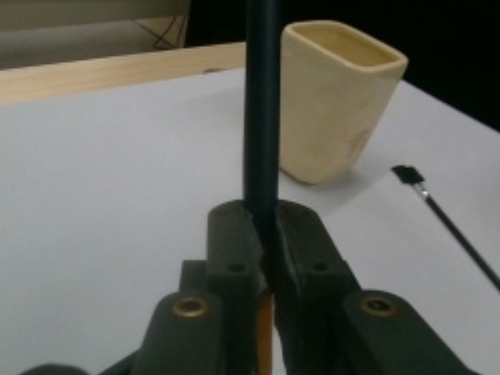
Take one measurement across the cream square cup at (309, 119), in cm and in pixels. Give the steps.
True span: about 13.5 cm
Edges: (284, 170), (355, 28)
Apparent span = sqrt((355 - 284)^2 + (170 - 28)^2) = 159 px
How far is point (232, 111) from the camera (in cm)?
44.5
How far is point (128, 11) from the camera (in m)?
1.65
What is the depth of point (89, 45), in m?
1.90
